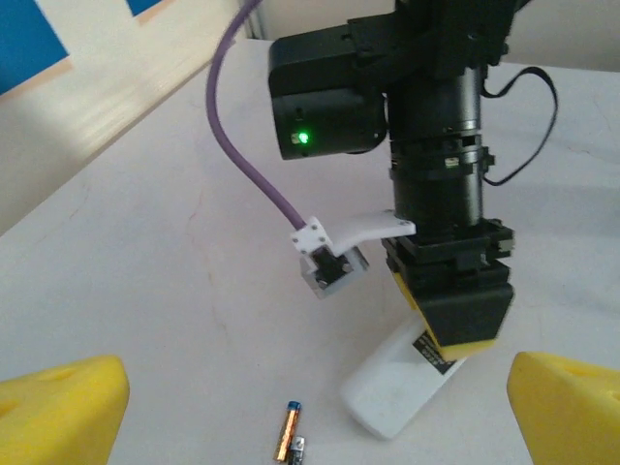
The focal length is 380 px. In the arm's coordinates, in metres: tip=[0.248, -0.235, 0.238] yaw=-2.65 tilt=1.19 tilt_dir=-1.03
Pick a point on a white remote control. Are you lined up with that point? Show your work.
White remote control: pixel (399, 395)
Spot straight below the gripper: below the image
Gap right in the image ≈ 0.032 m
Gap up in the image ≈ 0.059 m
Image right, in the arm's axes = (cos(yaw), sin(yaw)) = (cos(-2.65), sin(-2.65)) = (-0.882, -0.472)
Image up, in the arm's axes = (-sin(yaw), cos(yaw)) = (0.472, -0.882)
Move = gap right × image right + gap up × image up = 0.032 × (-0.882, -0.472) + 0.059 × (0.472, -0.882) = (0.000, -0.067) m
Goal = tip + move = (0.248, -0.235) + (0.000, -0.067) = (0.248, -0.302) m
Distance to move = √(0.000² + (-0.067)²) = 0.067 m
Lined up (within 0.02 m)? 0.067 ≥ 0.02, so no
